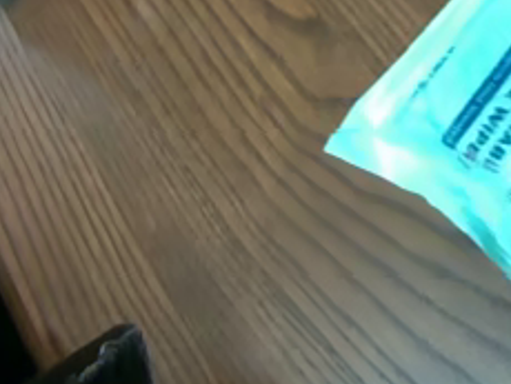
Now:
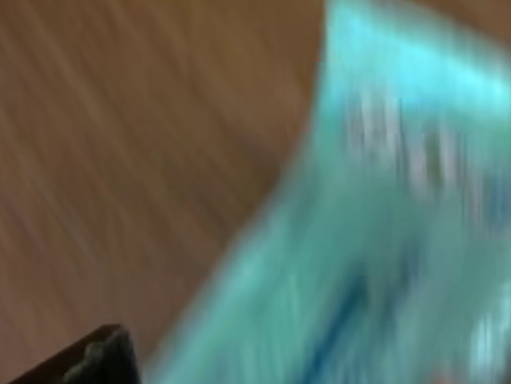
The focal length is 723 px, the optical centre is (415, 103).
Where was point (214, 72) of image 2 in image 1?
out of view
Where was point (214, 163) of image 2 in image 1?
out of view
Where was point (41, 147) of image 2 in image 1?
out of view
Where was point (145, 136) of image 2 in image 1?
out of view
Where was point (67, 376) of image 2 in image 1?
on the gripper
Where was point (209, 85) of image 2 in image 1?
out of view
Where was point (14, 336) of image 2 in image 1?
out of view
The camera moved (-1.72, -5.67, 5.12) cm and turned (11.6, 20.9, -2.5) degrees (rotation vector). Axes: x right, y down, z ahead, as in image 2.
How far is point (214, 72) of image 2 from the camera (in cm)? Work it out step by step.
Match in image 1: out of view, so can't triangulate
Depth by eye ≈ 19.2 cm
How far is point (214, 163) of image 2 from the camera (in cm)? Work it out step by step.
Match in image 1: out of view, so can't triangulate
Depth by eye ≈ 18.5 cm
